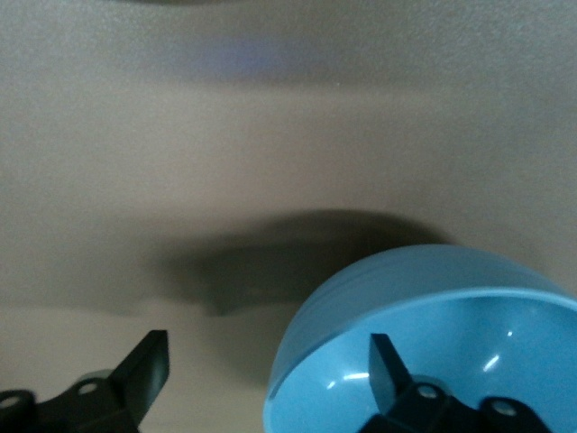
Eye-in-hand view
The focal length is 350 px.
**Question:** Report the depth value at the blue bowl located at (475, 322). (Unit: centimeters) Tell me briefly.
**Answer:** Looks like 17.2 cm.

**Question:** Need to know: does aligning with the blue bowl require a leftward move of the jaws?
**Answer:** No.

